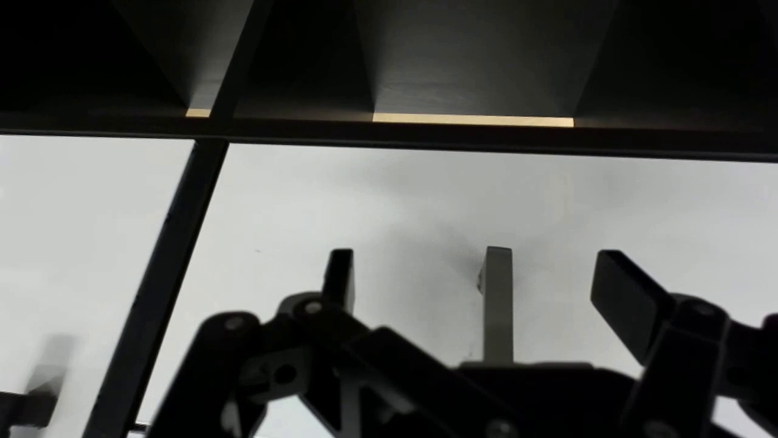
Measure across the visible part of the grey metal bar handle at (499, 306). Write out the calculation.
Physical size ≈ 1.3 cm
Opposite edges: (482, 306), (513, 306)
Size in the image = 513 - 482 = 31 px
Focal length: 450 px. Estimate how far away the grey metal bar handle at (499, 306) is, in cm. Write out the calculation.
Distance from the camera = focal length · physical size / size in the image = 450 · 1.3 / 31 = 18.9 cm
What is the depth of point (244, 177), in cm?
27.0
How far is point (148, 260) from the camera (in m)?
0.25
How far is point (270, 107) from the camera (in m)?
0.35
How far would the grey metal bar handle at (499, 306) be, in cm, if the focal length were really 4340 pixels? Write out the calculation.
Distance from the camera = focal length · physical size / size in the image = 4340 · 1.3 / 31 = 182.0 cm
